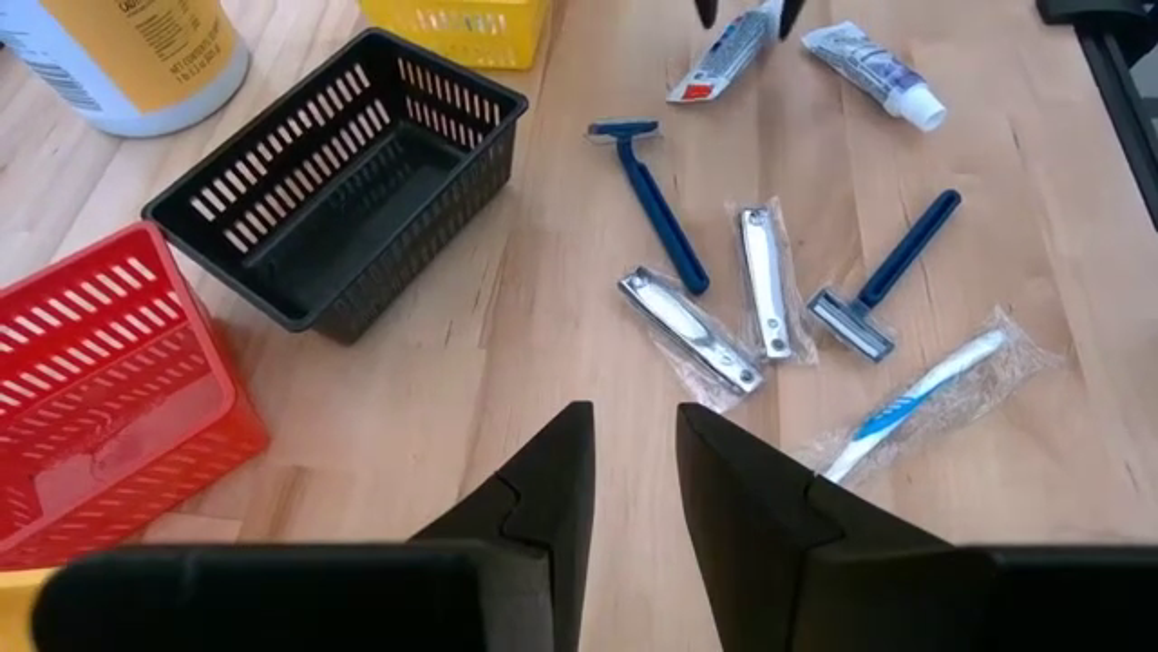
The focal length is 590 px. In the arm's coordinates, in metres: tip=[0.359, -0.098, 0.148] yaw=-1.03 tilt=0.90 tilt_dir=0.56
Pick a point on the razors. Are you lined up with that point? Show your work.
Razors: at (655, 203)
Where the gripper would land if lowered vertically: (618, 571)
Error right in the image ≈ 0.023 m
Error up in the image ≈ 0.179 m
Image right, in the arm's axes = (cos(yaw), sin(yaw)) = (cos(-1.03), sin(-1.03)) = (0.515, -0.857)
Image up, in the arm's axes = (-sin(yaw), cos(yaw)) = (0.857, 0.515)
Move = error right * image right + error up * image up = 0.023 * (0.515, -0.857) + 0.179 * (0.857, 0.515) = (0.165, 0.072) m
New position = tip + move = (0.359, -0.098) + (0.165, 0.072) = (0.524, -0.026) m
Length of the move = sqrt(0.165^2 + 0.072^2) = 0.180 m
Lined up (within 0.02 m)? 0.180 >= 0.02, so no
